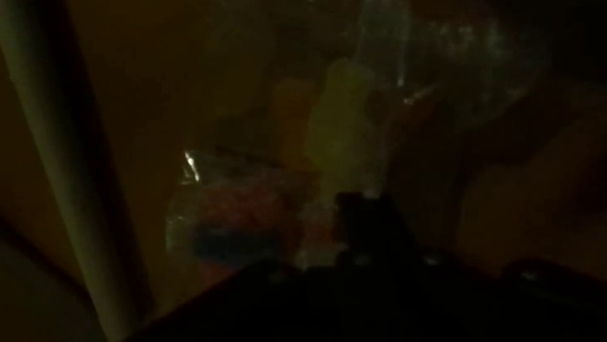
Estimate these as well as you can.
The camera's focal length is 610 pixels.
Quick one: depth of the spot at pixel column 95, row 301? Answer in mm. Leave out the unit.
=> 200
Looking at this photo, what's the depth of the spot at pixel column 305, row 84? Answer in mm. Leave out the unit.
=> 172
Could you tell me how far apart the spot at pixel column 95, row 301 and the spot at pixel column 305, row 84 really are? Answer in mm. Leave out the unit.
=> 102
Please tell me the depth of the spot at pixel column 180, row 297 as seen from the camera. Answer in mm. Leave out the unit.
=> 204
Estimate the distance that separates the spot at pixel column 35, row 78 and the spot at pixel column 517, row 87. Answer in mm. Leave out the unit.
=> 137
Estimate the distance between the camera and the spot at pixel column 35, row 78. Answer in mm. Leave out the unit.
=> 166
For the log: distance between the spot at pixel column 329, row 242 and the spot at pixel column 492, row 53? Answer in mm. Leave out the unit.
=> 70
